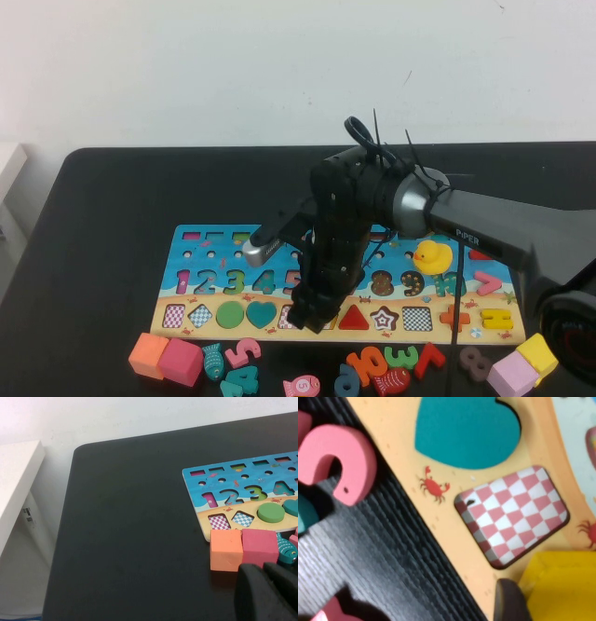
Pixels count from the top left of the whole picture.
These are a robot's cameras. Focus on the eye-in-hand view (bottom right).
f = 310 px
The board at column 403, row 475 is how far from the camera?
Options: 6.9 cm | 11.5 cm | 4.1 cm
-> 11.5 cm
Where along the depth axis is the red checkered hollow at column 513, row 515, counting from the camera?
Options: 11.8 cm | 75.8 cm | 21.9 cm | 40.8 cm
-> 11.8 cm
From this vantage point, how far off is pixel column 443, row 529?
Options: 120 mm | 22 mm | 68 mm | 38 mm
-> 120 mm
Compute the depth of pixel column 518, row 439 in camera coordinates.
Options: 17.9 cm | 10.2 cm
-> 10.2 cm
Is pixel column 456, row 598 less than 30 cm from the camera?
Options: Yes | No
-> Yes
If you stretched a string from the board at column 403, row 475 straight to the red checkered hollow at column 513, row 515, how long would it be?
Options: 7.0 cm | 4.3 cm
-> 4.3 cm
